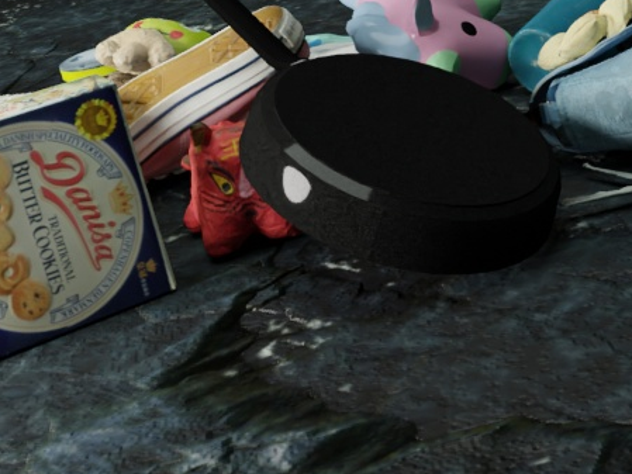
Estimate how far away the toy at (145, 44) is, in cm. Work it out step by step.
Opposite edges: (114, 73), (200, 28)
Real size ≈ 8.5 cm
Size in the image = √((200 − 114)² + (73 − 28)²) = 97 px
Focal length ≈ 1290 px
Distance from the camera = focal length × real size / size in the image = 1290 × 8.5 / 97 = 113.0 cm
